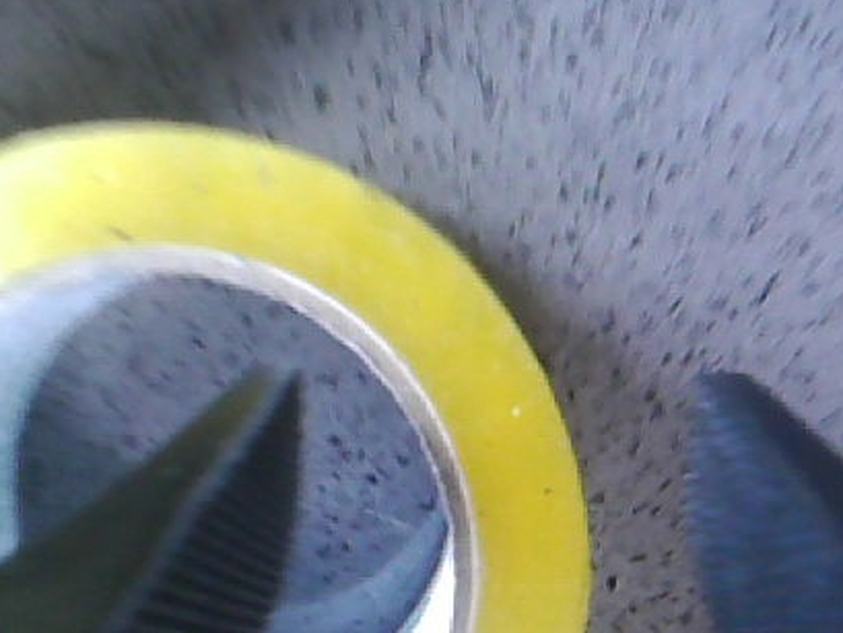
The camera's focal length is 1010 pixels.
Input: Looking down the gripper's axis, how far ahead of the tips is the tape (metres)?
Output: 0.021 metres.
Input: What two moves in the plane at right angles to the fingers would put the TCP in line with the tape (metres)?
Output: Left by 0.060 metres, up by 0.026 metres.
